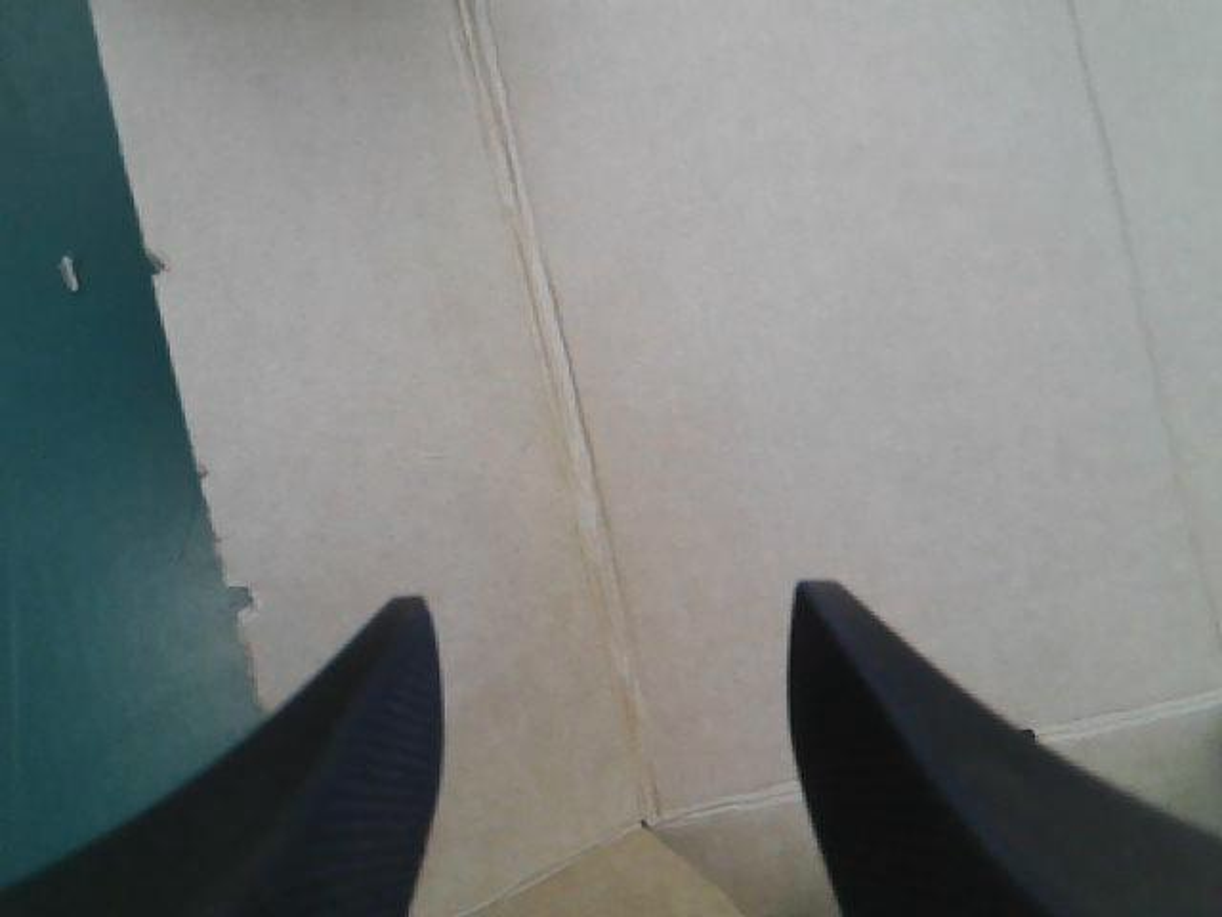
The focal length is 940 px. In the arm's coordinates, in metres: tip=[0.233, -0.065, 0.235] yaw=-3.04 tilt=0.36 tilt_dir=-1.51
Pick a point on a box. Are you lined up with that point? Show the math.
Box: at (841, 323)
Where the gripper would land: (601, 516)
Error right in the image: about 0.074 m
Error up in the image: about 0.056 m
Image right, in the arm's axes = (cos(yaw), sin(yaw)) = (cos(-3.04), sin(-3.04)) = (-0.995, -0.101)
Image up, in the arm's axes = (-sin(yaw), cos(yaw)) = (0.101, -0.995)
Move = error right * image right + error up * image up = 0.074 * (-0.995, -0.101) + 0.056 * (0.101, -0.995) = (-0.068, -0.063) m
Target = tip + move = (0.233, -0.065) + (-0.068, -0.063) = (0.165, -0.128) m
Distance to move = sqrt((-0.068)^2 + (-0.063)^2) = 0.093 m
Lined up (within 0.02 m)? 0.093 >= 0.02, so no
